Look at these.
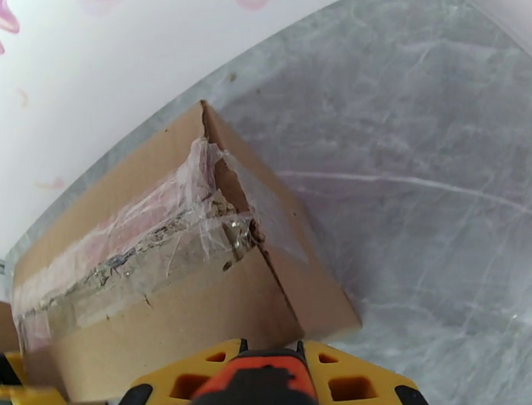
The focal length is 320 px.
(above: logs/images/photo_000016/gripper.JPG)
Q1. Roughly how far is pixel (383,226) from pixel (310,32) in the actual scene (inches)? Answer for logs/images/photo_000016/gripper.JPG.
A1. roughly 11.1 inches

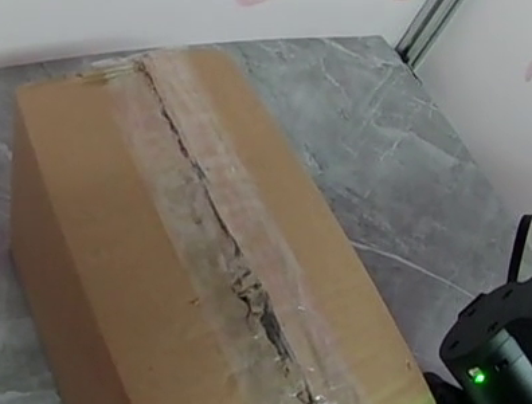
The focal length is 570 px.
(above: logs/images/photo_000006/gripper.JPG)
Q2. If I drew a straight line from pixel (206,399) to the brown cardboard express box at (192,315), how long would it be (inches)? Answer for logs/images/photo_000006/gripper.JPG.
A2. Around 1.4 inches, point to point.

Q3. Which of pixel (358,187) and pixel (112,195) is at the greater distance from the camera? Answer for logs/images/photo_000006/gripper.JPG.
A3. Pixel (358,187) lies farther out.

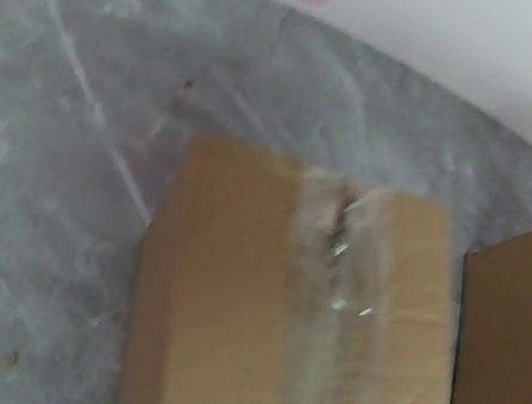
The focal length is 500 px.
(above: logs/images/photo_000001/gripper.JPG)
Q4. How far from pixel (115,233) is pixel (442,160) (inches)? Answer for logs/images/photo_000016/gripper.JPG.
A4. approx 10.5 inches

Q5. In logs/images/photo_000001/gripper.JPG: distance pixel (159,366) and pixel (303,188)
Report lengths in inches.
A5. ~3.7 inches

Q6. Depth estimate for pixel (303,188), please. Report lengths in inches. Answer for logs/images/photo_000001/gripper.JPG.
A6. 8.4 inches or so.

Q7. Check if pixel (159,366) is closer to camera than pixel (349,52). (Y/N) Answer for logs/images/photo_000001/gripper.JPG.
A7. Y

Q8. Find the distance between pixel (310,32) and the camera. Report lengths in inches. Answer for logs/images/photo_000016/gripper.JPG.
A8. Estimated at 15.2 inches.

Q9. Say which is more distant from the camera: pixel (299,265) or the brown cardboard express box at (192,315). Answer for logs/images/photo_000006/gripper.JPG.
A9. The farther one is pixel (299,265).

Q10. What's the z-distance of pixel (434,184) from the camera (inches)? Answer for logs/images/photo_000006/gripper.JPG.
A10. It's roughly 24.4 inches from the lens.

